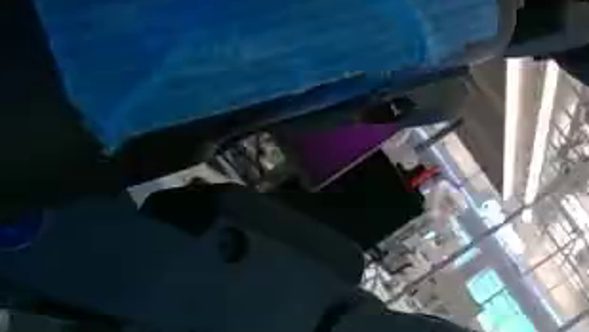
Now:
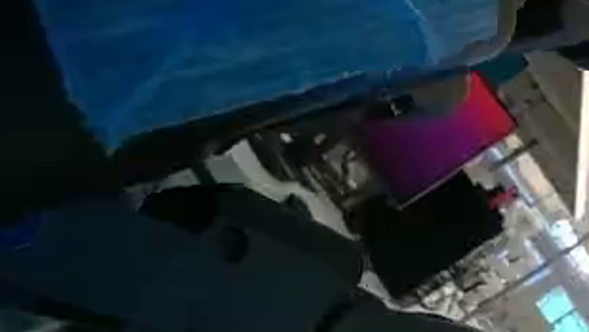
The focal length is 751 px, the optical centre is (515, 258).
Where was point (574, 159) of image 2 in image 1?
[501, 138]
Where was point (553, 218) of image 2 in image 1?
[481, 198]
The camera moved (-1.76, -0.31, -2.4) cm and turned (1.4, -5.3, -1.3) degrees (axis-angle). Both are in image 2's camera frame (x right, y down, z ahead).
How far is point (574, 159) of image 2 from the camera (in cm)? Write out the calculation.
In image 1: (501, 138)
Lens distortion: small
Corrected for the turn = (501, 138) rotated by (-1.4, 5.3, 1.3) degrees = (573, 157)
Parallax in y = 157 - 159 = -2 px, too small to triangulate
Depth by eye ≈ 583.7 cm
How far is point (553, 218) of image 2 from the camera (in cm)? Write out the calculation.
In image 1: (481, 198)
Lens distortion: small
Corrected for the turn = (481, 198) rotated by (-1.4, 5.3, 1.3) degrees = (552, 216)
Parallax in y = 216 - 218 = -2 px, too small to triangulate
Depth by eye ≈ 576.2 cm
